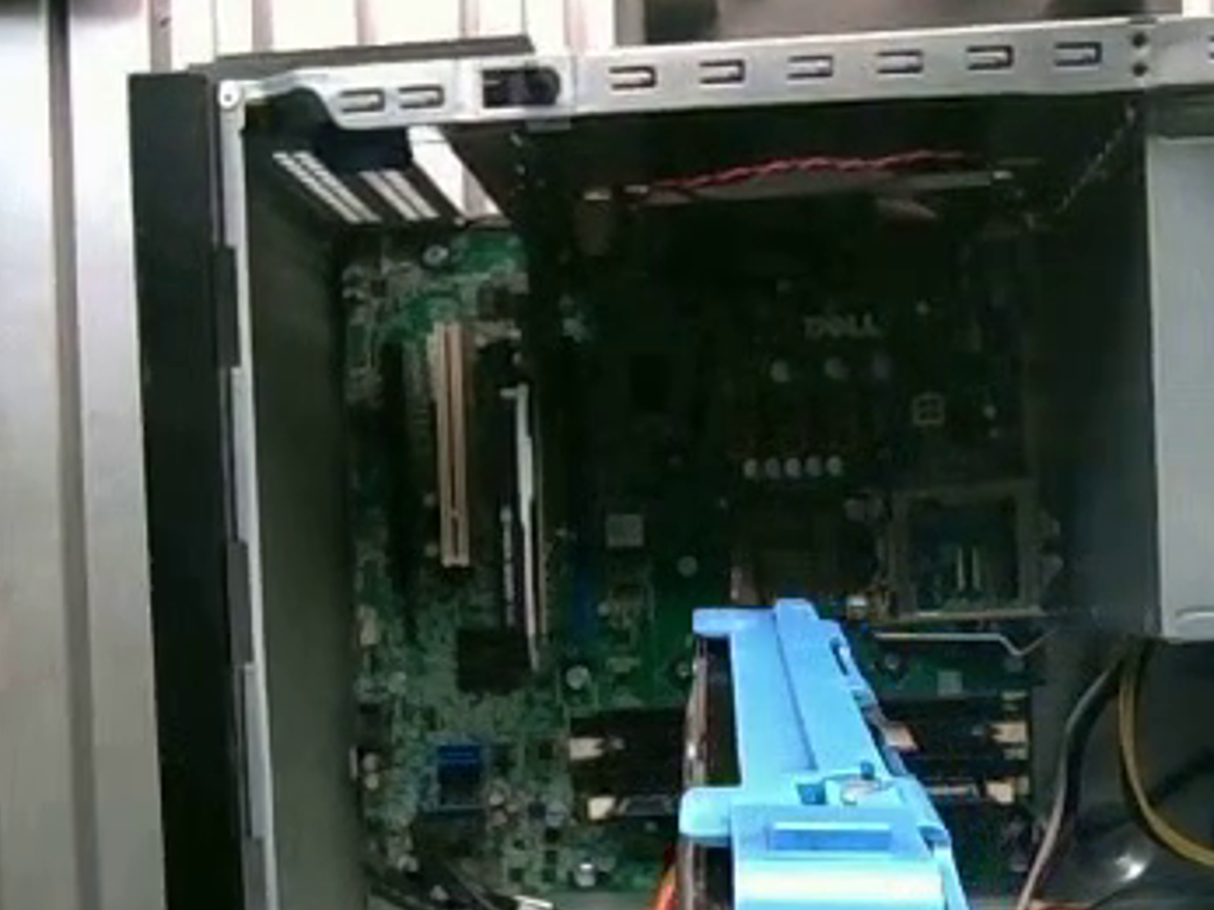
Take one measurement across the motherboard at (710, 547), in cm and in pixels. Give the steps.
Real span ≈ 24.4 cm
Edge pixels: (359, 571), (1043, 525)
Apparent span = √((1043 - 359)² + (571 - 525)²) = 686 px
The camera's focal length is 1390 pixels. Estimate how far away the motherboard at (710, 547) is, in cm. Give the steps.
Depth = focal length × real span / apparent span = 1390 × 24.4 / 686 = 49.4 cm
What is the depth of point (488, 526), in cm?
50.0
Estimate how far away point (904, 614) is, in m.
0.494
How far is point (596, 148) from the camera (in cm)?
37.5
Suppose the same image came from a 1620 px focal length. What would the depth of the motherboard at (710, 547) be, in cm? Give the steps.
Depth = focal length × real span / apparent span = 1620 × 24.4 / 686 = 57.6 cm
